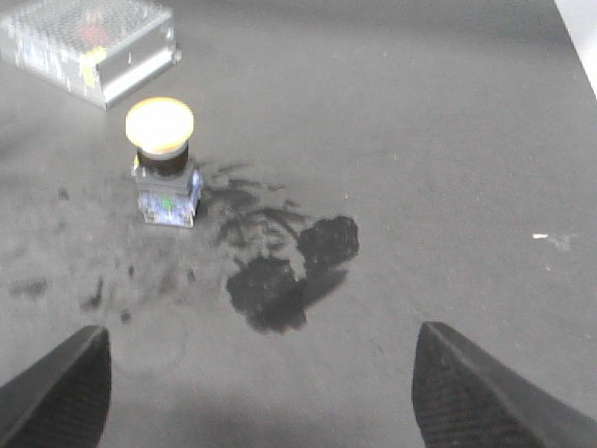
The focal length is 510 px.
Operator: How much further along its pointing direction must the tool tip go to reach the level of the dark stain at 31,288? Roughly is fine.
Robot: 175 mm.
Operator: The dark stain at 31,288: left or right of the hand?
Robot: Left.
